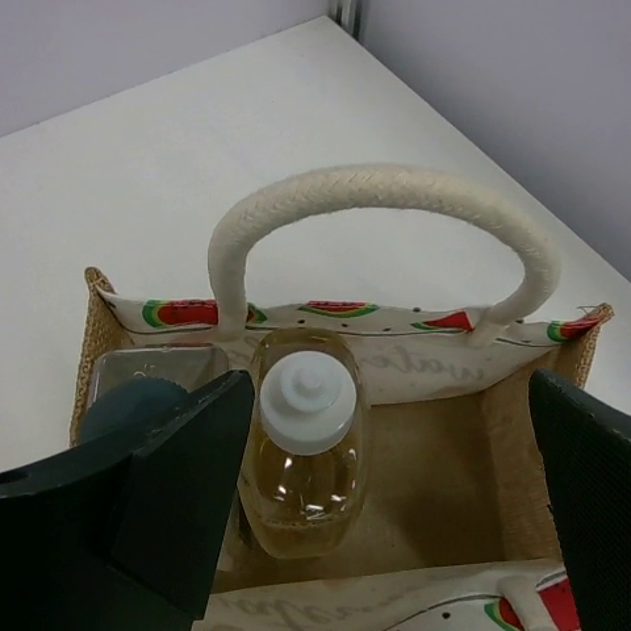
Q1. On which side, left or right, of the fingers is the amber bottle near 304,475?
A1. Left

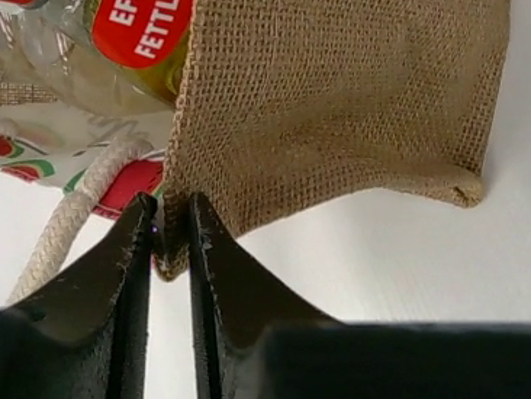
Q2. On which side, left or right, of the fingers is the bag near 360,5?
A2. Right

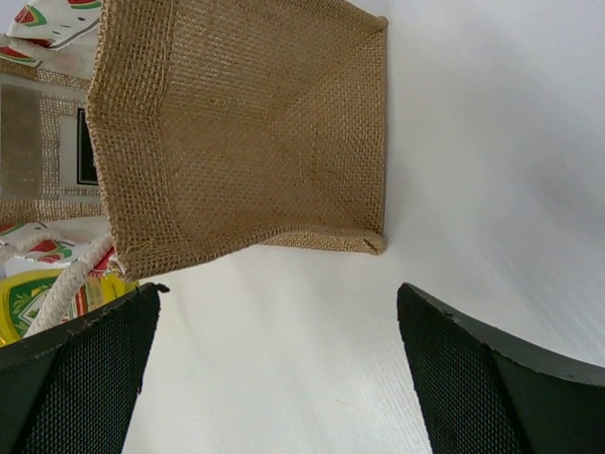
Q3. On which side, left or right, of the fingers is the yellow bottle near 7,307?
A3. Left

